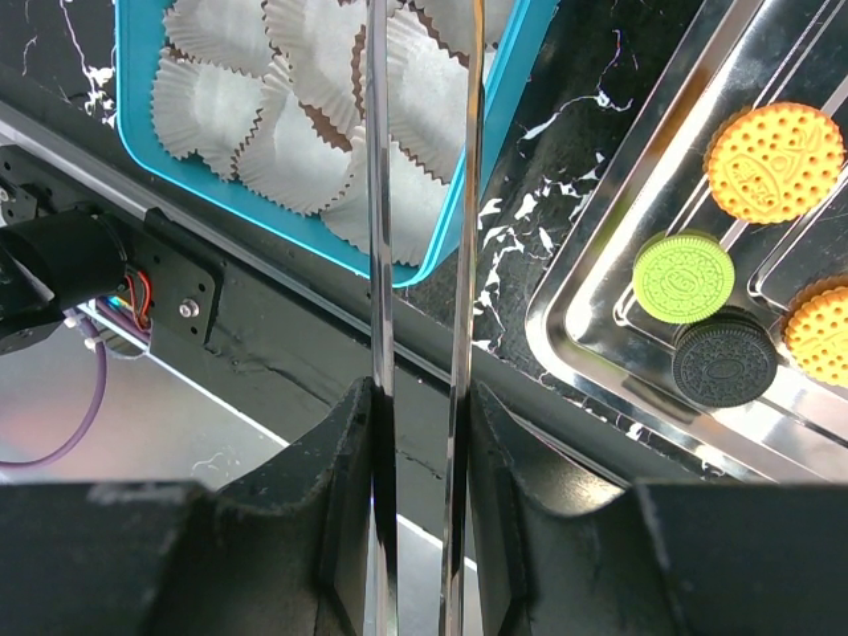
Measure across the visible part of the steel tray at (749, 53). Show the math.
Real size: about 20.6 cm
Edges: (687, 33), (687, 448)
Apparent size = 448 - 33 = 415 px
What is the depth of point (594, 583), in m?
0.035
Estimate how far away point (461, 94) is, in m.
0.246
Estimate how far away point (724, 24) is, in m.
0.202
